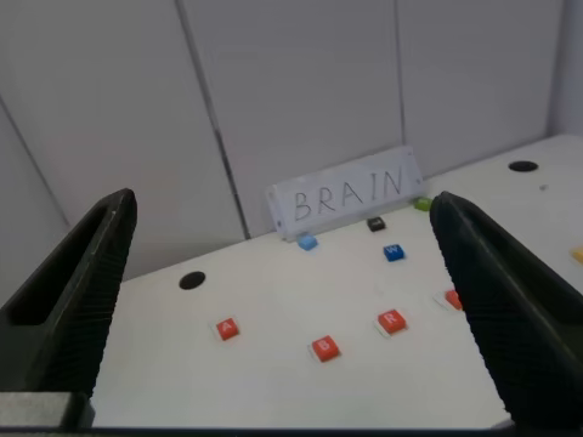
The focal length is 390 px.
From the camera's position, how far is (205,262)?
85.5cm

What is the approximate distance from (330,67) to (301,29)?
9.5 cm

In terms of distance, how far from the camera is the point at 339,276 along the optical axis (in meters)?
0.744

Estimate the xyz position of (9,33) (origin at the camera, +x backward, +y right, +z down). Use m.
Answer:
(-0.593, -0.463, -0.305)

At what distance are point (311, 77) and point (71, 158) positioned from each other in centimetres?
50.0

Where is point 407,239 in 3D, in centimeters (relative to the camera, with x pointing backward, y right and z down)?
(-80.5, 22.7, 4.2)

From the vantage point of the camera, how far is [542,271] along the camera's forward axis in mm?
93

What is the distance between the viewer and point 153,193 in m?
0.799

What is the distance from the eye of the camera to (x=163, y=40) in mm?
672

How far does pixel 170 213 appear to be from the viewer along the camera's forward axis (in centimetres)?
82.9

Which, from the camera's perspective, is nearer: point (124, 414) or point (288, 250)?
point (124, 414)

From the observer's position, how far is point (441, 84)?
2.949 feet

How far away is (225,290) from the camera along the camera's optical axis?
764 millimetres

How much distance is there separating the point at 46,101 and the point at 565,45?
1138 millimetres

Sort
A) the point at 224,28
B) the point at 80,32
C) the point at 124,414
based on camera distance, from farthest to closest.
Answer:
the point at 224,28 → the point at 80,32 → the point at 124,414

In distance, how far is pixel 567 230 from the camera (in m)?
0.747

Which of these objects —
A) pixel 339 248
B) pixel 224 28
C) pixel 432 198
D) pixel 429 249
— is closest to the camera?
pixel 224 28

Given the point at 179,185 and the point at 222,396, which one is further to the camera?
the point at 179,185

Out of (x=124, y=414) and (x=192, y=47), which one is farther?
(x=192, y=47)

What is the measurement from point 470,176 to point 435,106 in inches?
7.45

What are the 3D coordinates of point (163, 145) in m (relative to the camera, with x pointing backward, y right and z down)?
(-0.758, -0.255, -0.146)

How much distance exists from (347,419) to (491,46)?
32.66 inches

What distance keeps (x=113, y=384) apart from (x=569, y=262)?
76.3 centimetres
